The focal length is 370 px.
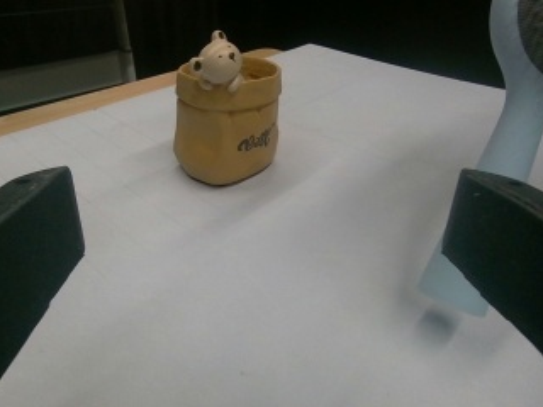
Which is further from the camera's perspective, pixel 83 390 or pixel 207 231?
pixel 207 231

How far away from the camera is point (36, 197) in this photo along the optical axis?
0.068 meters

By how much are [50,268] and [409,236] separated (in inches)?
8.77

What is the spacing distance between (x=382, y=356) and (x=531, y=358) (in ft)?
0.234

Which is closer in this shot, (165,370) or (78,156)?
(165,370)

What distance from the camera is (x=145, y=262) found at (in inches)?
8.35

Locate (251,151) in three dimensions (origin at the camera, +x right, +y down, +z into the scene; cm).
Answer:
(-1.5, -3.8, 27.4)

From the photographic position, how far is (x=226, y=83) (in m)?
0.235

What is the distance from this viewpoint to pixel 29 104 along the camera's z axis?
1.488 metres

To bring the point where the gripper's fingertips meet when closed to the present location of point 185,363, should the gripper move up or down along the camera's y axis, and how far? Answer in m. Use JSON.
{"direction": "down", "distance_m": 0.077}

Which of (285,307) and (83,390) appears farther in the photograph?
(285,307)

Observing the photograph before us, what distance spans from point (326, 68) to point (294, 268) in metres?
0.400

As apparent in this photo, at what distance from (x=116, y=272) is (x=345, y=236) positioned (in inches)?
5.62

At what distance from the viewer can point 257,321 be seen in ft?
0.610

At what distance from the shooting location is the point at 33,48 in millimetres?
1439

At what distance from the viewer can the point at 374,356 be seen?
0.176 meters

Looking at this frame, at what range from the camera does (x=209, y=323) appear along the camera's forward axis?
182 mm

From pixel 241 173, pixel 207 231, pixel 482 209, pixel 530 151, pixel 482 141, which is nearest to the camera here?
pixel 482 209

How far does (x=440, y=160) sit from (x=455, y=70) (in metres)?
0.325

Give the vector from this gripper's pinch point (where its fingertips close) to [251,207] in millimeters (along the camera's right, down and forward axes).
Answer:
(-11, 7, 154)

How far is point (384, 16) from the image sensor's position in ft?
2.110

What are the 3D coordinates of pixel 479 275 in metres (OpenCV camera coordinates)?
(0.046, 0.016, 0.084)

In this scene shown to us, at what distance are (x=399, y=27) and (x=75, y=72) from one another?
1.482 meters

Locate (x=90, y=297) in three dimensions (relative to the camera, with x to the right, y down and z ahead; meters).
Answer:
(-0.096, 0.050, 0.188)

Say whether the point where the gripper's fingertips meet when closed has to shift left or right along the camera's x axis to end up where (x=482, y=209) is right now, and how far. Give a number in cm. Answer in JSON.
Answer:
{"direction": "right", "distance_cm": 4.9}

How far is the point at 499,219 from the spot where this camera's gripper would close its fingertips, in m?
0.058

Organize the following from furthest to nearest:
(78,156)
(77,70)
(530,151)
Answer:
(77,70) > (78,156) > (530,151)
